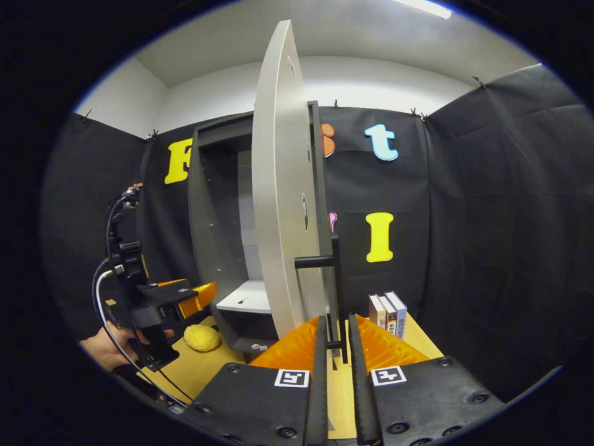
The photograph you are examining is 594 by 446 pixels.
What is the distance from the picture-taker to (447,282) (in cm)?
84.6

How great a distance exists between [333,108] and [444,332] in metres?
1.766

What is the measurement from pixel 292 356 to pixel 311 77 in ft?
5.463

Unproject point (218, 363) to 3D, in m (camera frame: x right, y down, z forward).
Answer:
(-0.352, 0.620, 0.564)

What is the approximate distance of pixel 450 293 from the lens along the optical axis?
80.6 centimetres

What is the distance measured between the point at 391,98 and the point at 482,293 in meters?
1.558

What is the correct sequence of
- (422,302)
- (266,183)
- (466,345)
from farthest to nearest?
1. (422,302)
2. (466,345)
3. (266,183)

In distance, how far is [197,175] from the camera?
0.477 m

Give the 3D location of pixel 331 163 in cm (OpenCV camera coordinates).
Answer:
(18.8, -38.7, 108.9)

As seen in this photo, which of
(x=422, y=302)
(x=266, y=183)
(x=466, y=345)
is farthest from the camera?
(x=422, y=302)

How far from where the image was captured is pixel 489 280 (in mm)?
531

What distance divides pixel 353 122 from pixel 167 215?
1.234 m

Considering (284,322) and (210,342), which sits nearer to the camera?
(284,322)

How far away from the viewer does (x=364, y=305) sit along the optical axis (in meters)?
1.116

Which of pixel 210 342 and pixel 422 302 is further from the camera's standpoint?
pixel 422 302

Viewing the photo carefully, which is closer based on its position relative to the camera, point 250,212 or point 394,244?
point 250,212

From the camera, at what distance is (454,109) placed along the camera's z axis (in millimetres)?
667

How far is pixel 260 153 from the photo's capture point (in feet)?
0.377

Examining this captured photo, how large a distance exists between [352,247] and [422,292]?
2.074 ft

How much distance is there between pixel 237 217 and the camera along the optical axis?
665 mm

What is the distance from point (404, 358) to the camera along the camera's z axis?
0.062m

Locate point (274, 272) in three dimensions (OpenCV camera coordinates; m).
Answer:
(-0.015, 0.034, 0.119)

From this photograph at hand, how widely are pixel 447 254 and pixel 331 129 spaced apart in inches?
42.63
